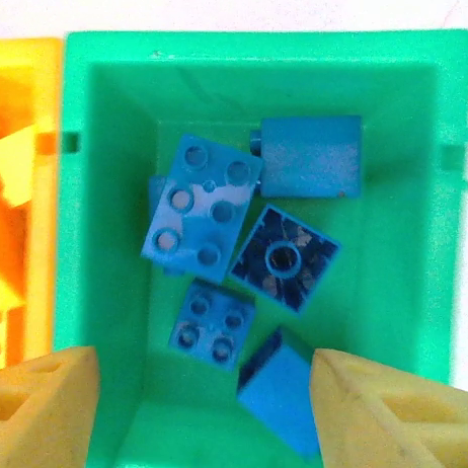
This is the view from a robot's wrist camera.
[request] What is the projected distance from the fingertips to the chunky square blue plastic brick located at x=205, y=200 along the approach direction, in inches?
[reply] Roughly 2.5 inches.
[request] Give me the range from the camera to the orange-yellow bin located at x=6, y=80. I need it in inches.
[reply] Roughly 5.6 inches.
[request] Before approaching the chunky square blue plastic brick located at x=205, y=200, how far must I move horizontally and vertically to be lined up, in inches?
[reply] Left by 0.0 inches and up by 0.6 inches.
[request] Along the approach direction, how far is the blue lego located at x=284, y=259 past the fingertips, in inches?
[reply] Roughly 2.4 inches.
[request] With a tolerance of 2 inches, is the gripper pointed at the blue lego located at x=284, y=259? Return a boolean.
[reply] True
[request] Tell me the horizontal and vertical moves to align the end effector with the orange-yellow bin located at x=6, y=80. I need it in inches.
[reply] Left by 2.8 inches and up by 2.2 inches.
